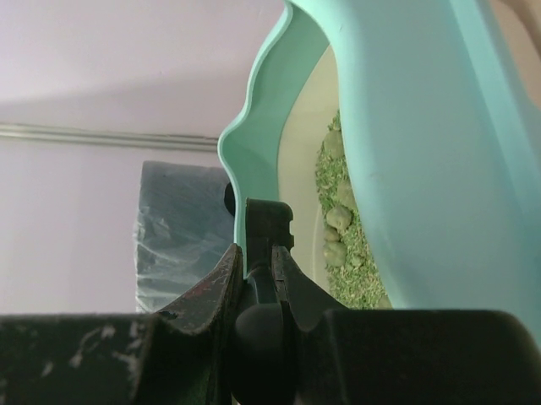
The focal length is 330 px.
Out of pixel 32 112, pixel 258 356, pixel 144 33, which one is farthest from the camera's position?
pixel 32 112

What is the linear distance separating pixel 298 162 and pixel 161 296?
0.842 feet

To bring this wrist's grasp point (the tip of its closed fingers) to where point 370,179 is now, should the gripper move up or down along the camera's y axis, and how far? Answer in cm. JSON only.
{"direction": "up", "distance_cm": 3.2}

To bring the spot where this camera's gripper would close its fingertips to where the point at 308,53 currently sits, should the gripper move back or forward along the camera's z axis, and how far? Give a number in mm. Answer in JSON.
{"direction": "forward", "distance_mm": 180}

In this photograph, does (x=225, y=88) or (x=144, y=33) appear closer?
(x=144, y=33)

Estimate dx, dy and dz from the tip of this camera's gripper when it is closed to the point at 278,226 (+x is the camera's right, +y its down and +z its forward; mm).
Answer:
(8, -8, 40)

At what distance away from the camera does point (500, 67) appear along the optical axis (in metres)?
0.156

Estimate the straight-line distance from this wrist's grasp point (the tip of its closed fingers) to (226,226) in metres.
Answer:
0.308

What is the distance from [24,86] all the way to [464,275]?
2.909 ft

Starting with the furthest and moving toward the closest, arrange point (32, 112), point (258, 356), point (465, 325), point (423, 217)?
1. point (32, 112)
2. point (423, 217)
3. point (258, 356)
4. point (465, 325)

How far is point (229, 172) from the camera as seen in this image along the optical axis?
1.360ft

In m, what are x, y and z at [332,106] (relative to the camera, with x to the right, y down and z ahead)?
(0.079, -0.125, 0.418)

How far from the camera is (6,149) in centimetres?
82.1

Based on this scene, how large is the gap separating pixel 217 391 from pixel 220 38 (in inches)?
26.74

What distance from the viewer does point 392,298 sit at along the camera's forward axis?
0.465ft

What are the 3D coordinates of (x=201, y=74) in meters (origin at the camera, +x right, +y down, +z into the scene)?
(-0.152, -0.288, 0.727)

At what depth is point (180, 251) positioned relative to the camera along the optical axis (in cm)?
41.6

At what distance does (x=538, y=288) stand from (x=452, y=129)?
0.077 meters

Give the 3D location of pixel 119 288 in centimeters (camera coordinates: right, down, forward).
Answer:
(-36.7, 20.4, 80.2)

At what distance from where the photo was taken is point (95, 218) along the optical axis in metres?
0.836

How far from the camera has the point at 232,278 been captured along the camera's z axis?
10.3 centimetres

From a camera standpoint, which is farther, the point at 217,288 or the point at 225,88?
the point at 225,88

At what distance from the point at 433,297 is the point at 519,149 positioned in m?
0.079

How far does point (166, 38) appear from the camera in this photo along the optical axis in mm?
625

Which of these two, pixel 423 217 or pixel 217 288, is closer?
pixel 217 288

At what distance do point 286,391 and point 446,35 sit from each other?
19.1 centimetres

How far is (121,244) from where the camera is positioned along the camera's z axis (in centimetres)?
83.5
